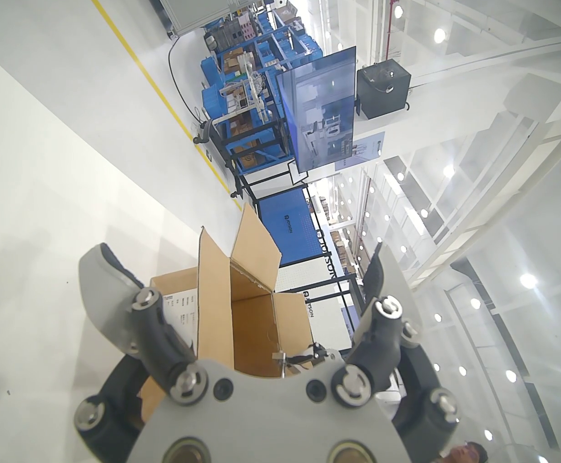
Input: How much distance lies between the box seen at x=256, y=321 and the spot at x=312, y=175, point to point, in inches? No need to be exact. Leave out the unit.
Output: 142
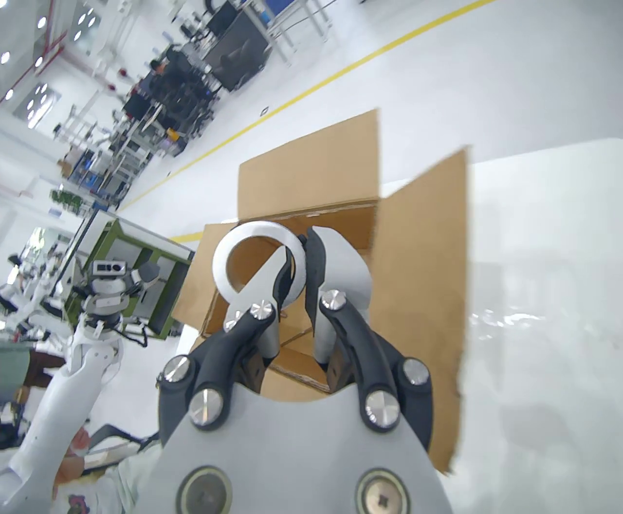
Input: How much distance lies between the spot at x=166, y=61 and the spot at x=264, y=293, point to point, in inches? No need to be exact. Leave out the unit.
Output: 179
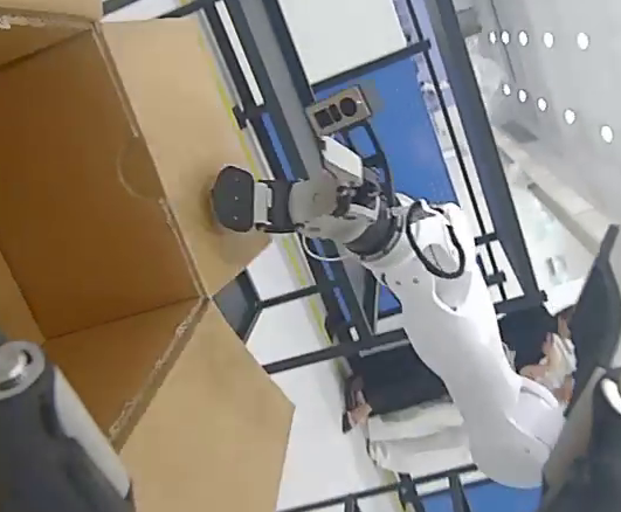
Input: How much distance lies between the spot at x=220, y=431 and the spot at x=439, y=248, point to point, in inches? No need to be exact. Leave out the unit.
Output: 11
